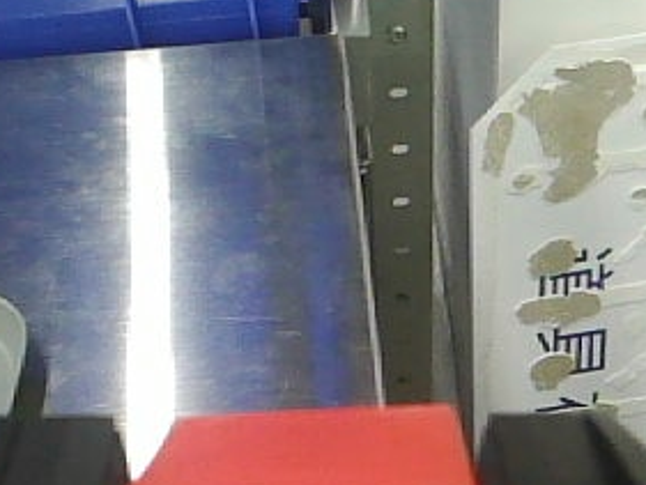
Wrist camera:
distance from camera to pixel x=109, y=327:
43.2 centimetres
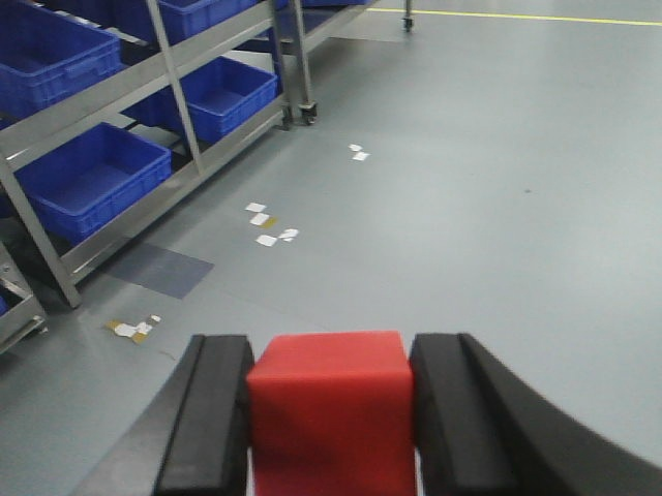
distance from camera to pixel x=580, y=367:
120.3 centimetres
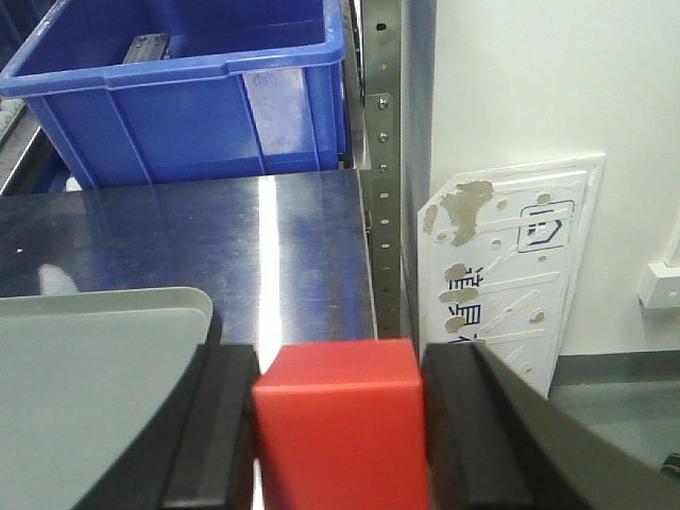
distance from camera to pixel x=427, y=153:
84.6 centimetres
